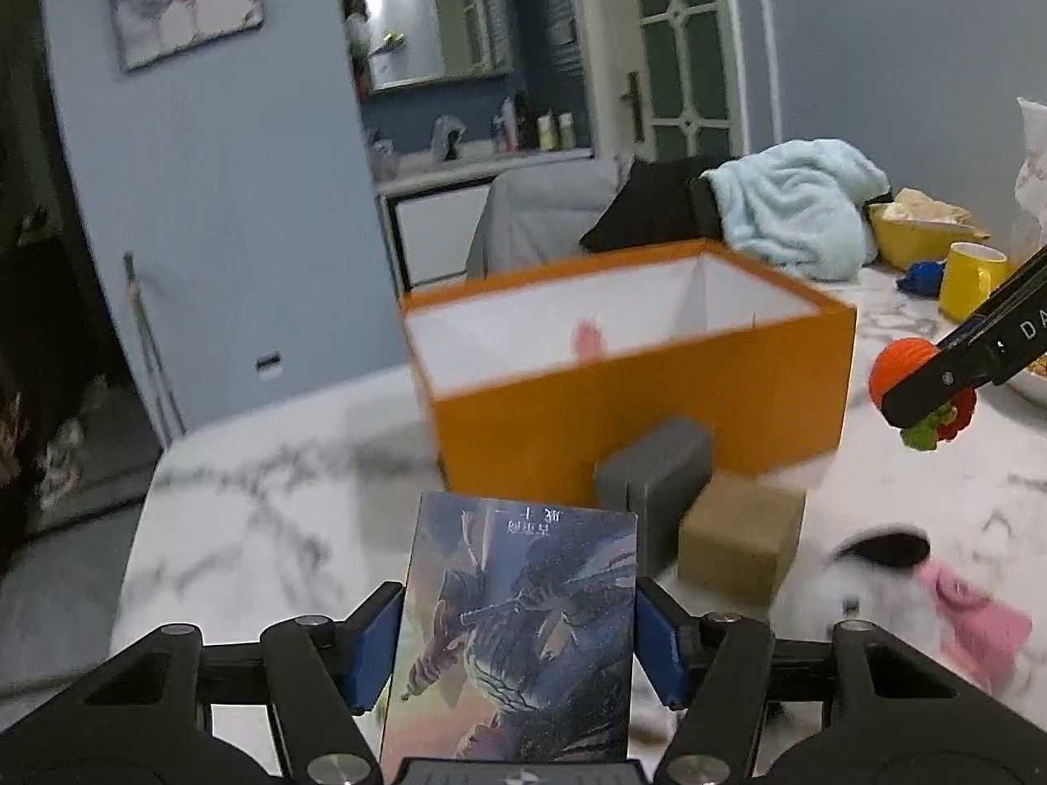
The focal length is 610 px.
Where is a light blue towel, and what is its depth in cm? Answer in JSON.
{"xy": [791, 202], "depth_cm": 77.4}
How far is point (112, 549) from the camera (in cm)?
167.4
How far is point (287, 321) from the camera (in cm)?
183.5
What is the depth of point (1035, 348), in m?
0.156
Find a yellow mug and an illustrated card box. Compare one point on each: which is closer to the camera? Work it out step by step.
Yellow mug: at (973, 269), depth ≈ 55.2 cm
Illustrated card box: at (518, 609), depth ≈ 12.8 cm
Compare the depths: 12.8 < 55.2
Closer to the camera: illustrated card box
